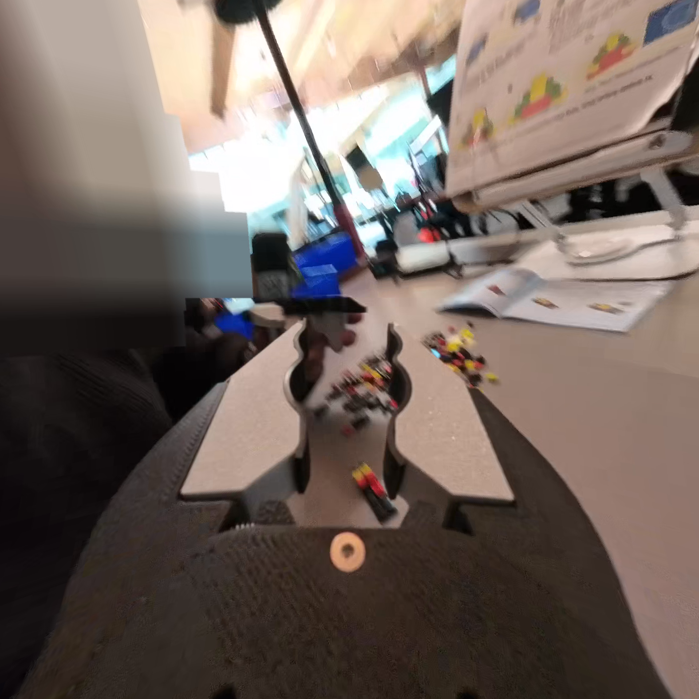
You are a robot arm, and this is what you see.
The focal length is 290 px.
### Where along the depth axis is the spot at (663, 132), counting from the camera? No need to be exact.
25 centimetres

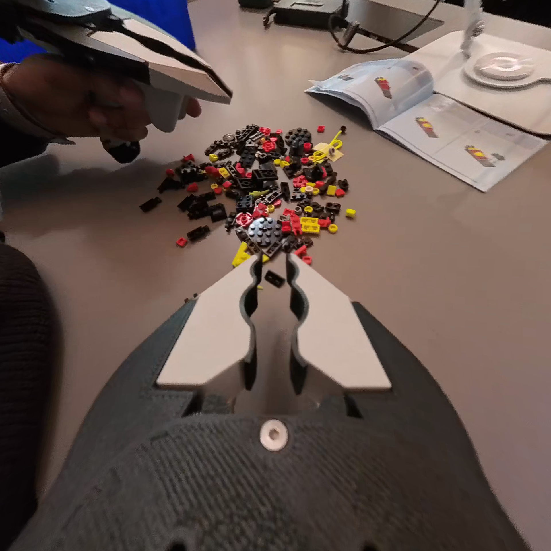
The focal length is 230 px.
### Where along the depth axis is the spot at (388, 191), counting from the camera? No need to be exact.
23 centimetres

